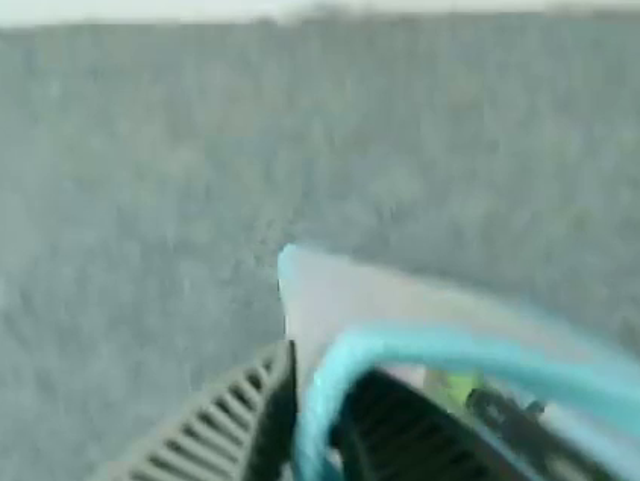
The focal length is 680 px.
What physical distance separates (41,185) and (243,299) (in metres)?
0.114

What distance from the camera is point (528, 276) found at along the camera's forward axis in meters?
0.296

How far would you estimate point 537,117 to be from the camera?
0.338m

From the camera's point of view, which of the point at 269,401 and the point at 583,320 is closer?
the point at 269,401

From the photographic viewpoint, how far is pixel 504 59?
35.8 centimetres

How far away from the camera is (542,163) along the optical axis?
32.5cm

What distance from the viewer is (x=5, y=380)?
0.948ft

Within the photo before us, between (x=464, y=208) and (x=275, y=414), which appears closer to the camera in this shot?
(x=275, y=414)

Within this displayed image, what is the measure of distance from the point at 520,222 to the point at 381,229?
6.4 cm

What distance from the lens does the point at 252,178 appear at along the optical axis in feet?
1.084

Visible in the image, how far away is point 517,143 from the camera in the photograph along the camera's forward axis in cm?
33.1

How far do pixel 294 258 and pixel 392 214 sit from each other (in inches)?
1.98

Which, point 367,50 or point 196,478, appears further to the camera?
point 367,50

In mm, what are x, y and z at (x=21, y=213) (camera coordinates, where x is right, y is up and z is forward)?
(-136, 12, 327)

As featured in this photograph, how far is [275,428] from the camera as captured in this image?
112 millimetres

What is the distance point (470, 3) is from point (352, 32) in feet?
0.244

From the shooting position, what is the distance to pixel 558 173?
0.321 meters

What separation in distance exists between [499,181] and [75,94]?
218 mm

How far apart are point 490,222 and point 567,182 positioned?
44 millimetres

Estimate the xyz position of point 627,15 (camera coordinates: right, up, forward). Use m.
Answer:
(0.168, 0.123, 0.367)

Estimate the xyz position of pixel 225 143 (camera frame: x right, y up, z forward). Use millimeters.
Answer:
(-46, 48, 341)

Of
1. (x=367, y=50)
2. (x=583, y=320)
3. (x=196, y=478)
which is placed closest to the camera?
(x=196, y=478)

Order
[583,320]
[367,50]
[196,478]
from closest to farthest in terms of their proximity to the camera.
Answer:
[196,478], [583,320], [367,50]
